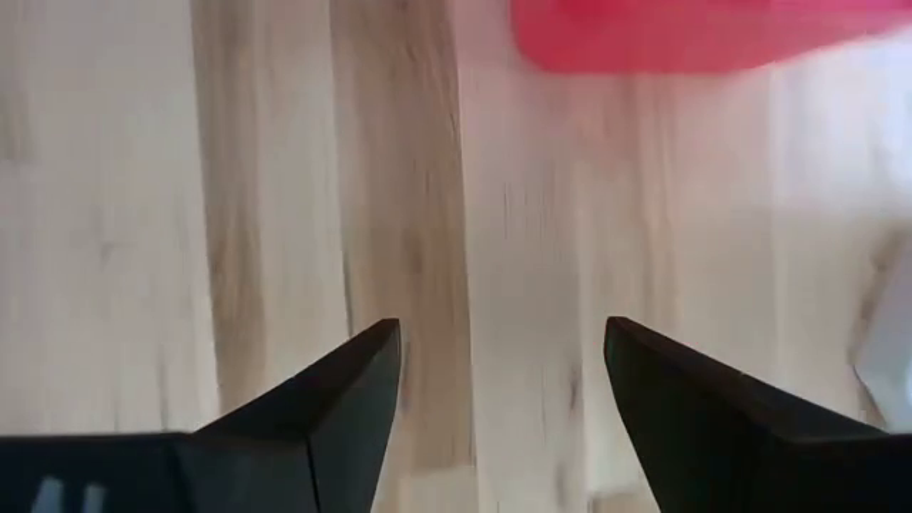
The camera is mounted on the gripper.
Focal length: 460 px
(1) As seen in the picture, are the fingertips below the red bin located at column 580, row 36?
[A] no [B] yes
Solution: [B] yes
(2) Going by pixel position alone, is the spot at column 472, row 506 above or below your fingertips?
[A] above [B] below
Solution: [B] below
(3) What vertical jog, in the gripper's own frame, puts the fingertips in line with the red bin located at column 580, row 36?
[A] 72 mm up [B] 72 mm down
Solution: [A] 72 mm up
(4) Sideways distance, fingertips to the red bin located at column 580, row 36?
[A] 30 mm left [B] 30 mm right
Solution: [B] 30 mm right
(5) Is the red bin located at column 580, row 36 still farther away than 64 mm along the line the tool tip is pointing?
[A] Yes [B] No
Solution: [A] Yes
